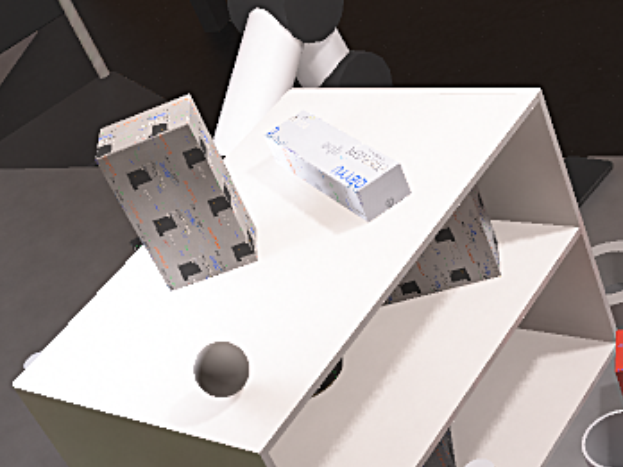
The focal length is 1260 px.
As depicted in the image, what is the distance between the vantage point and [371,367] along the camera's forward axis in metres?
1.270

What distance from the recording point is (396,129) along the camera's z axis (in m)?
1.286

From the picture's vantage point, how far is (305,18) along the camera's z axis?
159.1 cm

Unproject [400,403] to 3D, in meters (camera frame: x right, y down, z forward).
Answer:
(0.085, 0.163, 1.212)

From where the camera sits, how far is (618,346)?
131.6cm

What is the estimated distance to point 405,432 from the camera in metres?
1.178

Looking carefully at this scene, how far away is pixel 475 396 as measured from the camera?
142.9 cm

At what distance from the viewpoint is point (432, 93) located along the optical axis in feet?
4.319

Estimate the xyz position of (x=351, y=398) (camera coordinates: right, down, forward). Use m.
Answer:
(0.040, 0.163, 1.244)

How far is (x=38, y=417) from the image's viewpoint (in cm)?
119.2

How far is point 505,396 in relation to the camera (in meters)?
1.412
